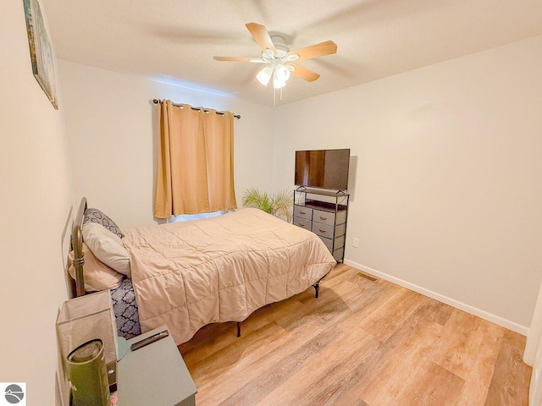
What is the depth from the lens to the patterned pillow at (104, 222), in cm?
214.9
